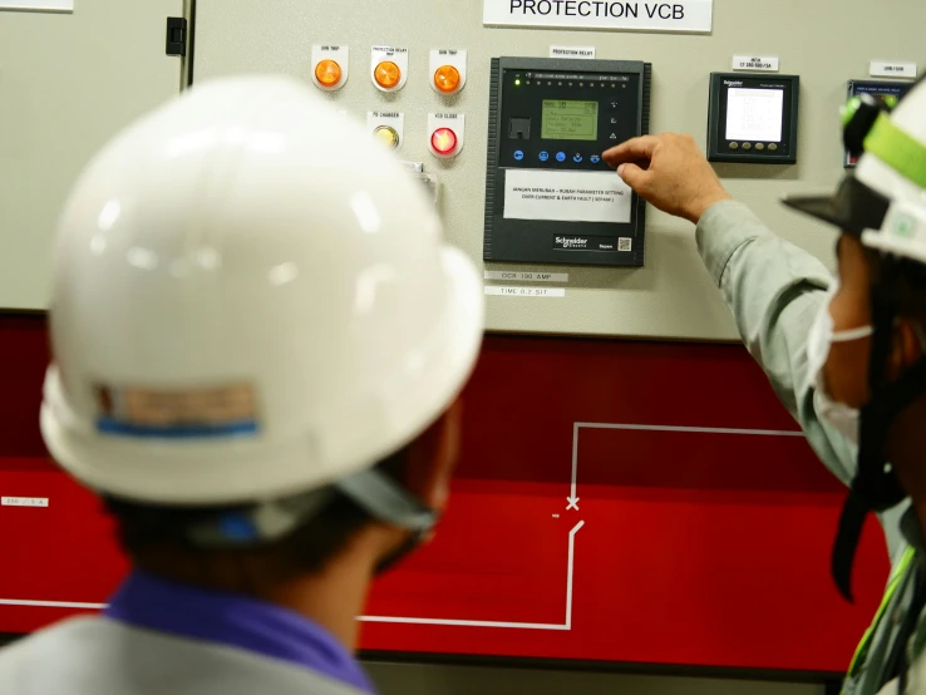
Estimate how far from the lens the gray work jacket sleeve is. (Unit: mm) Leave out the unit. 1059
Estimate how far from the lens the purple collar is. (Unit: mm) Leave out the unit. 684
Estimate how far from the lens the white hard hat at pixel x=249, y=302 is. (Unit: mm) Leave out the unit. 684
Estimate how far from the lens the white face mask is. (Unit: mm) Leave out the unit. 907
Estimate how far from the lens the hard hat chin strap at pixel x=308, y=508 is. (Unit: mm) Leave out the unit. 723
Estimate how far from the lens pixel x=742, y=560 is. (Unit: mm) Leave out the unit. 1280
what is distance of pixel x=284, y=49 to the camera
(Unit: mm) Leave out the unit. 1136
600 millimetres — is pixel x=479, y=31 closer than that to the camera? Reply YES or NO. NO
